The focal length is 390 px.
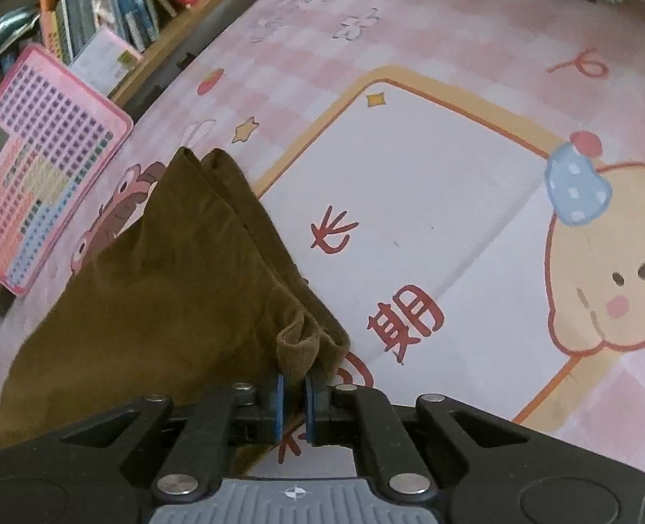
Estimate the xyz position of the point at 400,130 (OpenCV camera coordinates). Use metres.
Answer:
(0.043, -0.071, 0.203)

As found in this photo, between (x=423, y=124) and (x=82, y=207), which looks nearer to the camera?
(x=423, y=124)

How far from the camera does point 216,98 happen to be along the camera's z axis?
1.129ft

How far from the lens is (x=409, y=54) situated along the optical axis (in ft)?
0.742

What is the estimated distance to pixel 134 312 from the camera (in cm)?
23.9

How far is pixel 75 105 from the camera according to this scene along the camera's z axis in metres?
0.412

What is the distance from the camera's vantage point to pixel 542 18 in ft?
0.592

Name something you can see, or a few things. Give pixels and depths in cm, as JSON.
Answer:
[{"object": "pink toy keyboard", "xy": [31, 172], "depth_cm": 41.9}, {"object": "olive-brown garment", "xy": [158, 283], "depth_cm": 24.0}, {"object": "pink checked tablecloth", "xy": [464, 46], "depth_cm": 20.4}, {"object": "bookshelf", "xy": [116, 3], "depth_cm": 41.4}]

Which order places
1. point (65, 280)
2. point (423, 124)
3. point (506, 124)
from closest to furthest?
point (506, 124)
point (423, 124)
point (65, 280)

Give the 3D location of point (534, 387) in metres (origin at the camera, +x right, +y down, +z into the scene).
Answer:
(0.076, 0.043, 0.120)

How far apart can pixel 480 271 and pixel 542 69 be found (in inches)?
4.79

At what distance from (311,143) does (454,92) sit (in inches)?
3.67

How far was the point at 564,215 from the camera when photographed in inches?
5.43

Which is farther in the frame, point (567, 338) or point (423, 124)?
point (423, 124)

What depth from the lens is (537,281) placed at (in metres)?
0.135

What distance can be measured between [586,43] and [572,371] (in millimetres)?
177

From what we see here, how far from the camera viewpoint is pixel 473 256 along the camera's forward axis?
154mm

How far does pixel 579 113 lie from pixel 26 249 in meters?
0.617
